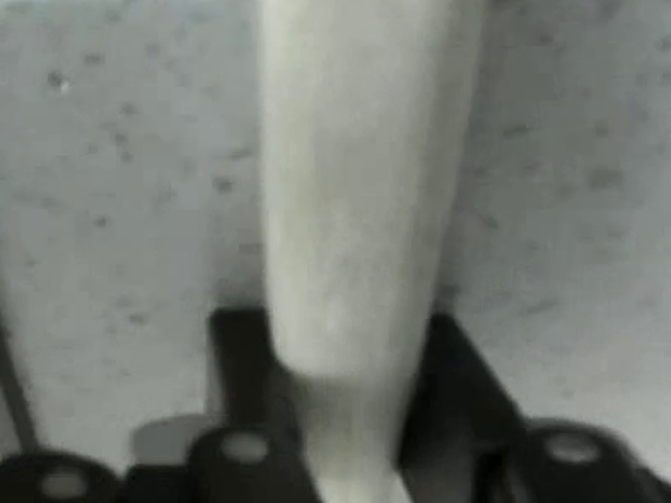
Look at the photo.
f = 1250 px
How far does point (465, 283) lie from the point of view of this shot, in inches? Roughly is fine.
7
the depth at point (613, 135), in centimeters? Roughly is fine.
14
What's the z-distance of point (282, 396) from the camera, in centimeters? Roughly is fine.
14
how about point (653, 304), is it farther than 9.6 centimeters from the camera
Yes.
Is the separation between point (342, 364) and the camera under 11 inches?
Yes.
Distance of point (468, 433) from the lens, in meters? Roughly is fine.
0.14
